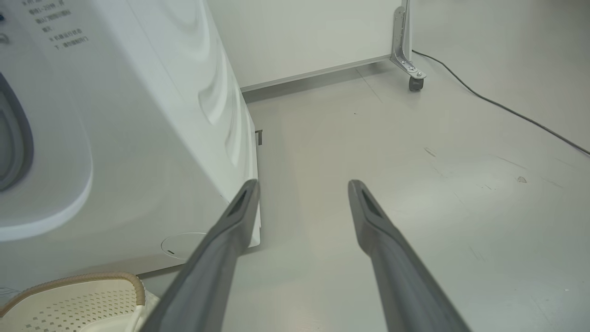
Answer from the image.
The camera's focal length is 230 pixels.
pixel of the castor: (415, 82)
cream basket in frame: yes
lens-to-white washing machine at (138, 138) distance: 0.242 m
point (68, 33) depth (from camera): 0.167 m
